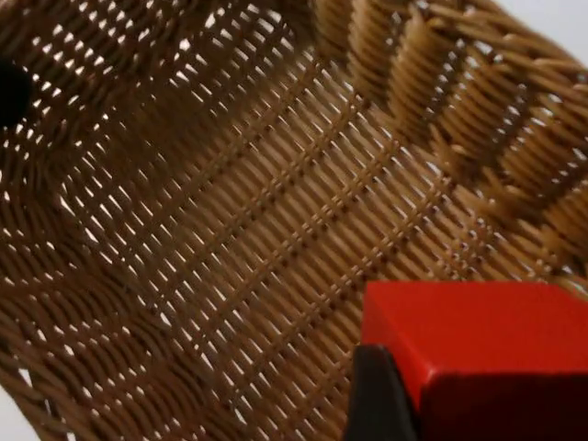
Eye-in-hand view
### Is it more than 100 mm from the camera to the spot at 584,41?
yep

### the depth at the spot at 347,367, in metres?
approximately 0.261 m

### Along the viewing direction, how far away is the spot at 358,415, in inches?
approximately 3.5 in

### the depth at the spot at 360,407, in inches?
approximately 3.6 in

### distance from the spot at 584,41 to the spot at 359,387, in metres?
approximately 0.330 m

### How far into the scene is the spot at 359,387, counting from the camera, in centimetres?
approximately 9.8 cm

